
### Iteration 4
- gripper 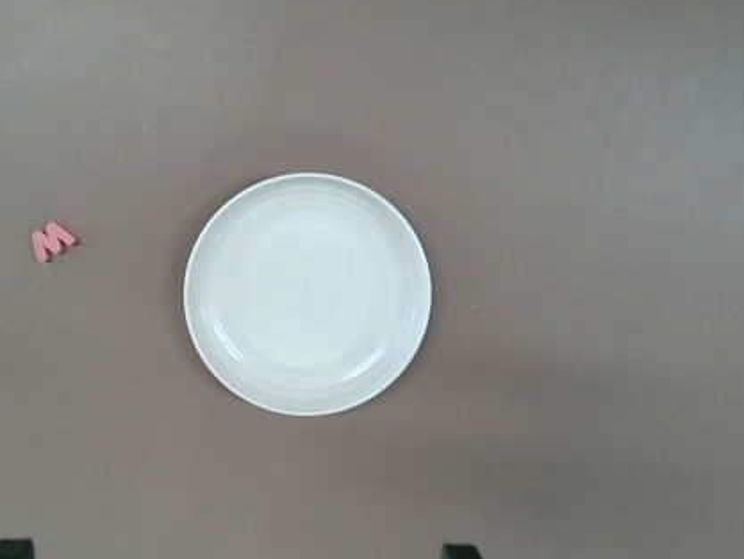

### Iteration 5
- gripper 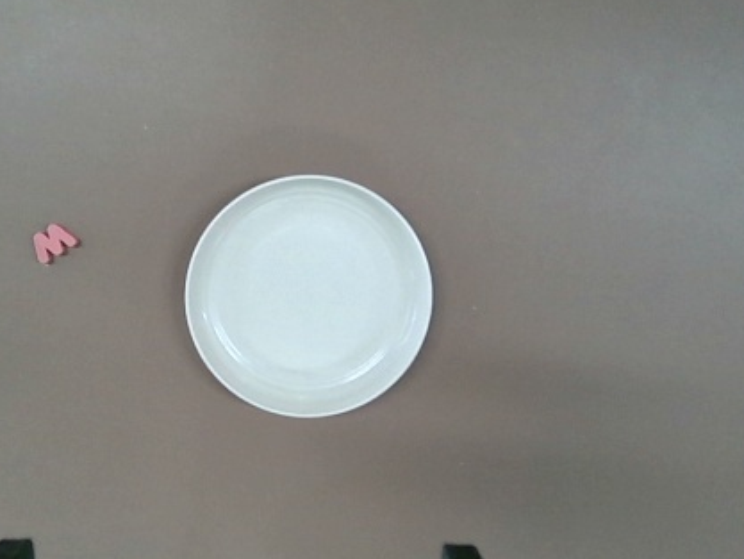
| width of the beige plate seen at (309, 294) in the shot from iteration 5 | 19.9 centimetres |
